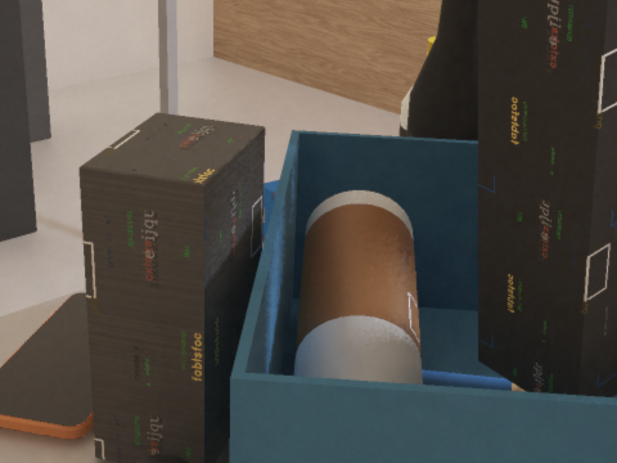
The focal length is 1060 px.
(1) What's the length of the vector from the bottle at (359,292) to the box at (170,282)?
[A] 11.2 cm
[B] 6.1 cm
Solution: A
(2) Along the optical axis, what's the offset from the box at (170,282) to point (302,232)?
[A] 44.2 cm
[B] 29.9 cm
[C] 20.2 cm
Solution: C
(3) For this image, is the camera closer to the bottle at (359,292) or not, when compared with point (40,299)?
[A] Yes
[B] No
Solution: A
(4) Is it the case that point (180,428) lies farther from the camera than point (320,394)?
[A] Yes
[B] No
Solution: A
